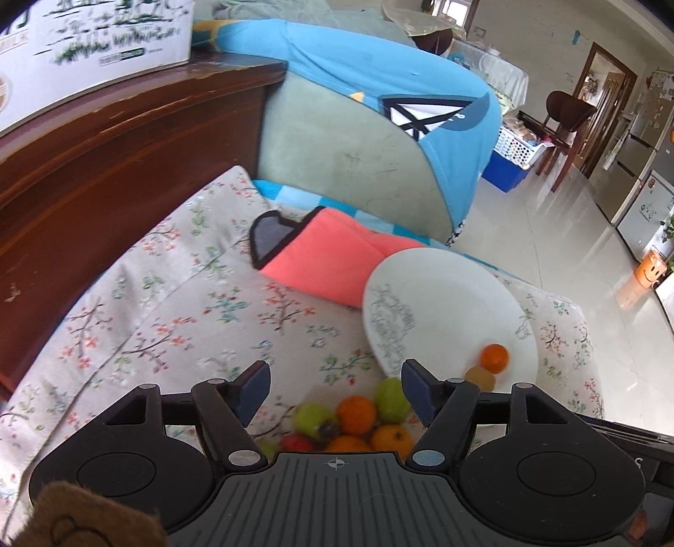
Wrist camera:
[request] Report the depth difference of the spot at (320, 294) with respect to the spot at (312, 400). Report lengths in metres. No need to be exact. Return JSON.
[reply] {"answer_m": 0.07}
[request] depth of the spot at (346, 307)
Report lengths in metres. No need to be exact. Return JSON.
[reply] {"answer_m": 0.30}
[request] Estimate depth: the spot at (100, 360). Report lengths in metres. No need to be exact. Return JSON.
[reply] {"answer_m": 0.20}
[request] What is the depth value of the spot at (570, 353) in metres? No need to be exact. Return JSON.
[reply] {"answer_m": 0.33}
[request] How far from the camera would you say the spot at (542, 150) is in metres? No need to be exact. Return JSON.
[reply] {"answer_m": 1.35}
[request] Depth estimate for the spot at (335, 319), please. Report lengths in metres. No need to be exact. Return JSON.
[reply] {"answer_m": 0.29}
